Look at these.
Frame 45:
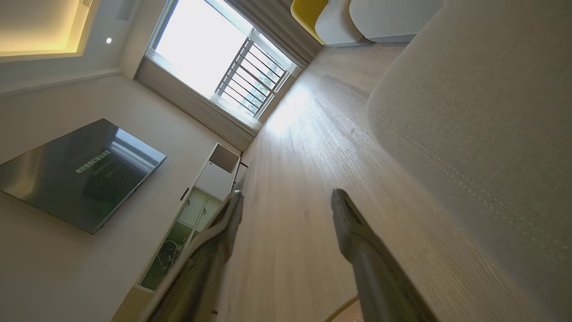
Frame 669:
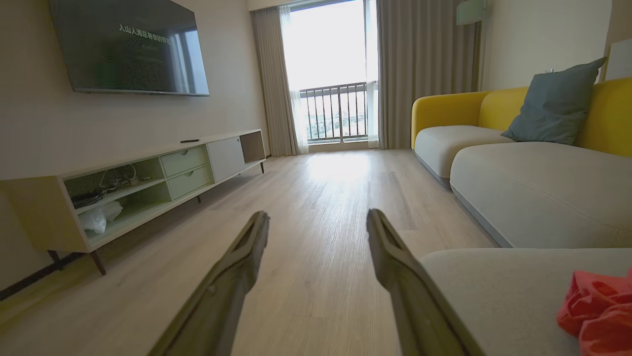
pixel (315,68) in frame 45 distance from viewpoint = 272 cm
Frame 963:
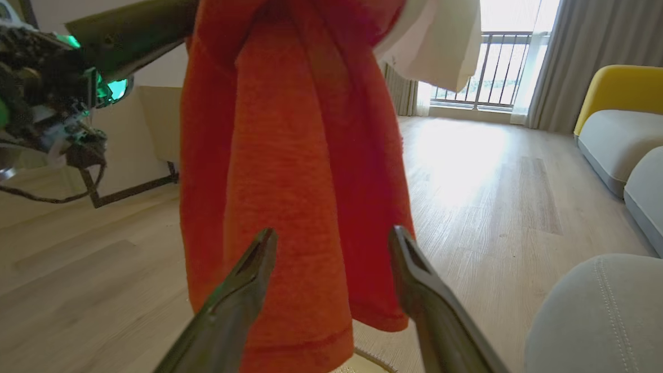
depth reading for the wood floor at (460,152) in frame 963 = 207 cm
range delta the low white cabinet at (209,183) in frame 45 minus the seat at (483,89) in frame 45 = 182 cm
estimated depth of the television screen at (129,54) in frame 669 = 149 cm
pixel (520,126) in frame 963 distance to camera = 298 cm
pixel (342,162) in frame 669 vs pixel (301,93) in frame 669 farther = pixel (301,93) in frame 669
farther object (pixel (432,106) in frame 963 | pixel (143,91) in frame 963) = pixel (432,106) in frame 963
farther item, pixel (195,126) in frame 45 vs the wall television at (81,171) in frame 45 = pixel (195,126) in frame 45
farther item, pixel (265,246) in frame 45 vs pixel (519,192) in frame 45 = pixel (265,246) in frame 45
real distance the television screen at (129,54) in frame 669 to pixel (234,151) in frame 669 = 97 cm
